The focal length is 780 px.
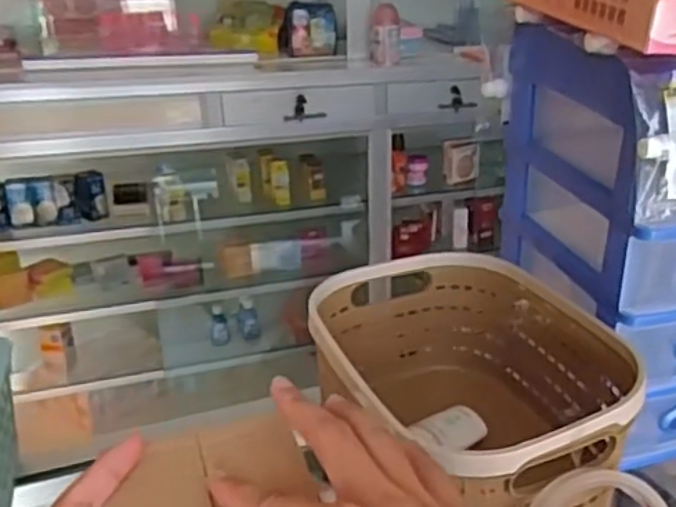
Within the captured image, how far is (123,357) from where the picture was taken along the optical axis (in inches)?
75.76

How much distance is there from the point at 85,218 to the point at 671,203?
1.530 meters

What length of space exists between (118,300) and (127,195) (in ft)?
0.806

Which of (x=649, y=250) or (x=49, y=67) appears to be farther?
(x=49, y=67)

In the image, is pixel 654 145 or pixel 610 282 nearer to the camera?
pixel 654 145

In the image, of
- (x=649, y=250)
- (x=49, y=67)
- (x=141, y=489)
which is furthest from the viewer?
(x=49, y=67)

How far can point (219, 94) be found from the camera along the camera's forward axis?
165.6 centimetres

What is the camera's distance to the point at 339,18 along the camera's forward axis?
187.0cm

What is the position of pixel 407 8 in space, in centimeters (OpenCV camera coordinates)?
(17.8, -61.0, 195.9)

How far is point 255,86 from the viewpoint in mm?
1674

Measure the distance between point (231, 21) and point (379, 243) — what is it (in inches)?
24.46

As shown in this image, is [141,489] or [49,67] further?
[49,67]

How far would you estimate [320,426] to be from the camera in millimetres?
328

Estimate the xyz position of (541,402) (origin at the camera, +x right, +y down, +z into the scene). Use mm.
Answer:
(145, 106, 540)

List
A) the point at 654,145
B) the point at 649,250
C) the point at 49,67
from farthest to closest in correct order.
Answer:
1. the point at 49,67
2. the point at 649,250
3. the point at 654,145

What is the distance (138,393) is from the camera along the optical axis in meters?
2.014

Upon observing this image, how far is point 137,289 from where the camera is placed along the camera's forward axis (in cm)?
184.6

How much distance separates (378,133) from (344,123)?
83 millimetres

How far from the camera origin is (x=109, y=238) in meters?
1.806

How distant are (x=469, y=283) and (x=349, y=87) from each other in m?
1.246

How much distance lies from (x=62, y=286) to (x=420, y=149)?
2.860ft

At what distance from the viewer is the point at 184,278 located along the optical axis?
187.4cm

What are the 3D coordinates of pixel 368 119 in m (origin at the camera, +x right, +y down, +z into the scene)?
(0.075, -0.303, 1.789)
